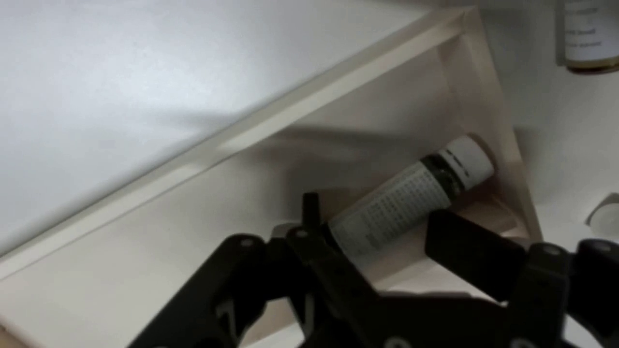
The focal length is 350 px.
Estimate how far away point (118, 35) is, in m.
0.133
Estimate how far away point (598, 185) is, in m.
0.186
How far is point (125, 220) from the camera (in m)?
0.160
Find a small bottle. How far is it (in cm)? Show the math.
Pixel: (422, 190)
Endpoints: (336, 244), (483, 151)
Size in the image = sqrt((483 - 336)**2 + (244 - 151)**2) = 174 px
Actual size ~ 7.6 cm
Depth = focal length * actual size / size in the image = 350 * 7.6 / 174 = 15.3 cm
